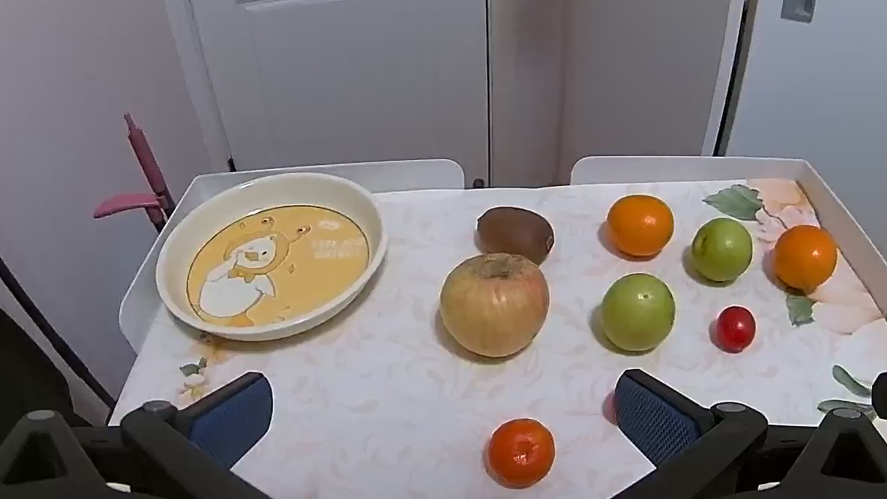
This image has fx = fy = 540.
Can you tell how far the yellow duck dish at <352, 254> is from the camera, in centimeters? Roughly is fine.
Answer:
Depth: 45 cm.
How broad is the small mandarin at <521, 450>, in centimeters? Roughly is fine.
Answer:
4 cm wide.
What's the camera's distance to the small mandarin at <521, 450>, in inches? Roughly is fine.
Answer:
Roughly 11 in.
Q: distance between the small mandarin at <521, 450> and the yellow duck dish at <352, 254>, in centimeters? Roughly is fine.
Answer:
Approximately 23 cm.
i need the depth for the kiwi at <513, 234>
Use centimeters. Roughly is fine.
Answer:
It's about 43 cm away.
